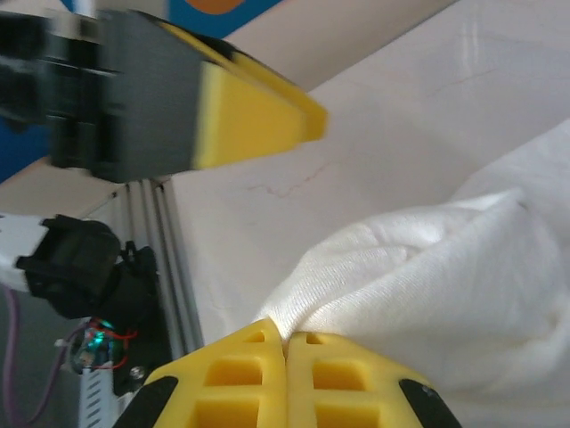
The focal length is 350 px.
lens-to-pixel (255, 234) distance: 44.4 centimetres
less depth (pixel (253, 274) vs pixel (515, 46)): pixel (253, 274)
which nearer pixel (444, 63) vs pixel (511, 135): pixel (511, 135)
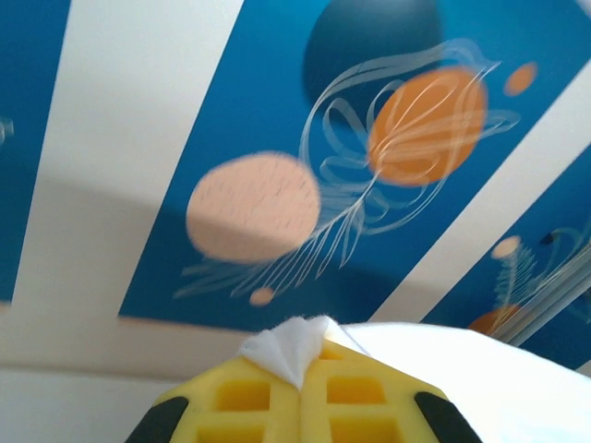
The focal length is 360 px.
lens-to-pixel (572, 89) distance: 47.2 centimetres
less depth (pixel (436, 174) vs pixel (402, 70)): pixel (402, 70)
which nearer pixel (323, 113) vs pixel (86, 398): pixel (323, 113)
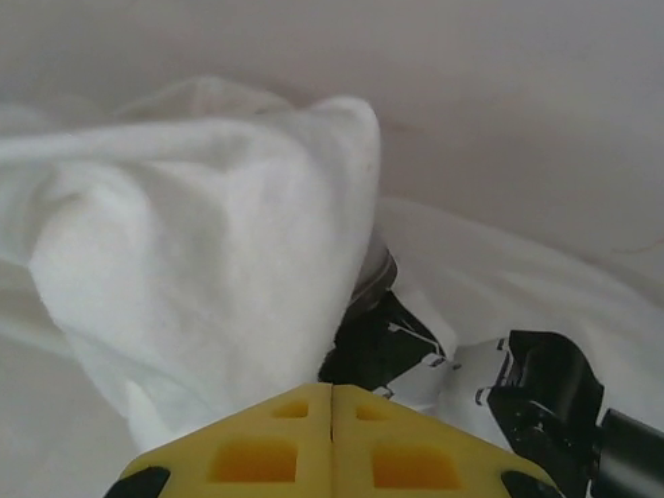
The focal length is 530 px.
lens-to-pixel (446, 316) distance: 28.1 centimetres
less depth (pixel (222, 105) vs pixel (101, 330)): pixel (101, 330)
